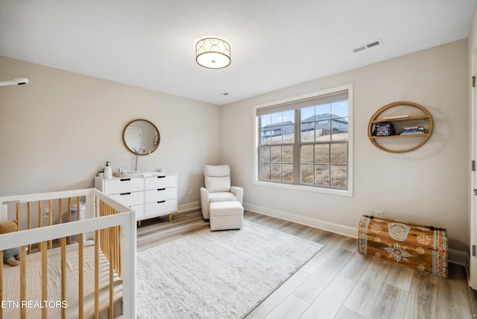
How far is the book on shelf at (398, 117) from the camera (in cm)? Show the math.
Edges: (383, 118), (410, 116)
Physical size ≈ 32.7 cm
Size in the image = √((410 - 383)² + (118 - 116)²) = 27 px
Focal length ≈ 200 px
Depth = focal length · physical size / size in the image = 200 · 32.7 / 27 = 242.2 cm
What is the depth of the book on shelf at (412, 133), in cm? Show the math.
Edges: (400, 133), (424, 132)
Physical size ≈ 27.4 cm
Size in the image = √((424 - 400)² + (133 - 132)²) = 24 px
Depth = focal length · physical size / size in the image = 200 · 27.4 / 24 = 228.3 cm
